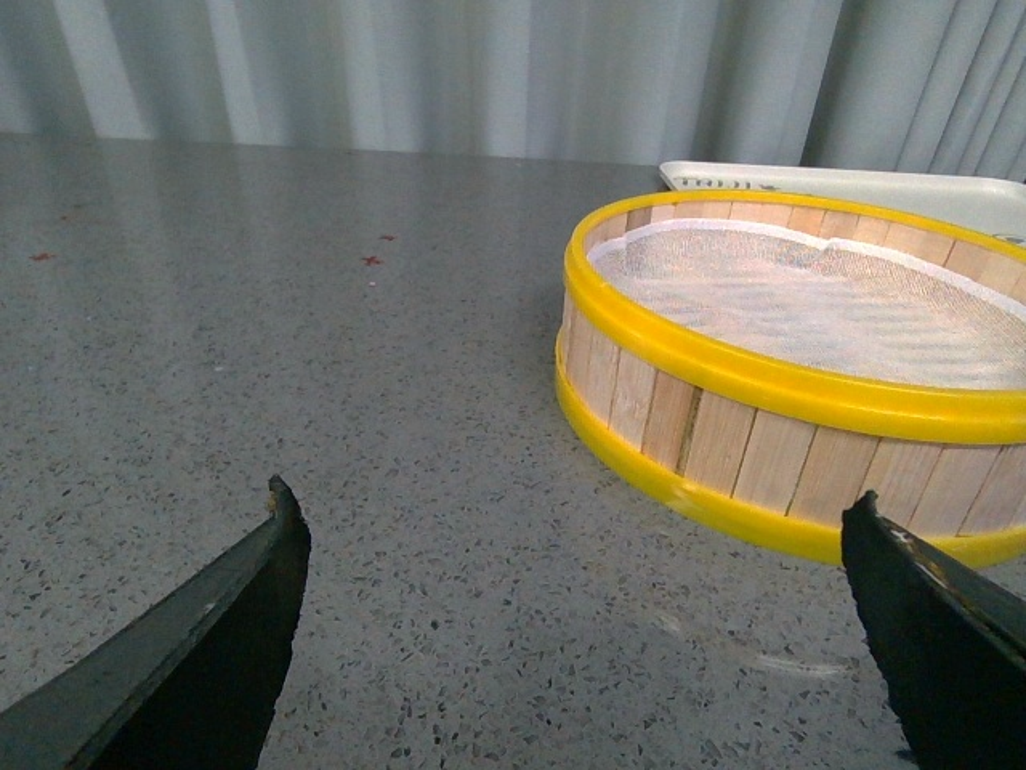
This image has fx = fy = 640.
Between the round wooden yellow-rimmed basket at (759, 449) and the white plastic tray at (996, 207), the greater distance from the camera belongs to the white plastic tray.
